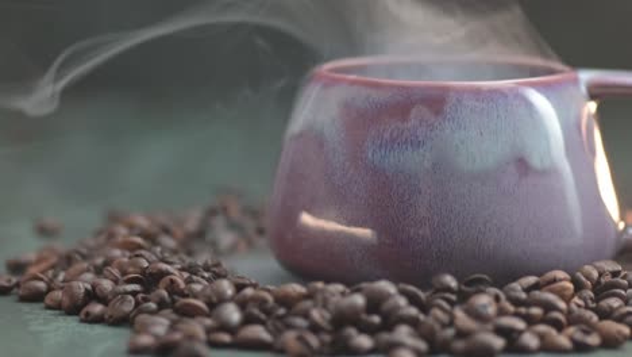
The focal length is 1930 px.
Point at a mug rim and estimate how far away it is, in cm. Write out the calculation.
Position in the image: (369, 80)
Edges: (312, 72), (577, 75)
Size in the image = √((577 - 312)² + (75 - 72)²) = 265 px
Physical size ≈ 8.2 cm
Depth = focal length · physical size / size in the image = 1930 · 8.2 / 265 = 59.7 cm
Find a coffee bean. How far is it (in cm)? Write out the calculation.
Position in the image: (582, 337)
Edges: (565, 330), (600, 344)
Size in the image = √((600 - 565)² + (344 - 330)²) = 38 px
Physical size ≈ 1.0 cm
Depth = focal length · physical size / size in the image = 1930 · 1.0 / 38 = 50.8 cm
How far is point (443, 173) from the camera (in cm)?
56.0
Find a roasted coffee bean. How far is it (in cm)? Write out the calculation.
Position in the image: (253, 337)
Edges: (235, 336), (273, 338)
Size in the image = √((273 - 235)² + (338 - 336)²) = 38 px
Physical size ≈ 1.0 cm
Depth = focal length · physical size / size in the image = 1930 · 1.0 / 38 = 50.8 cm
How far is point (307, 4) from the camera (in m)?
0.66
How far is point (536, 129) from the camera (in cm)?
56.7
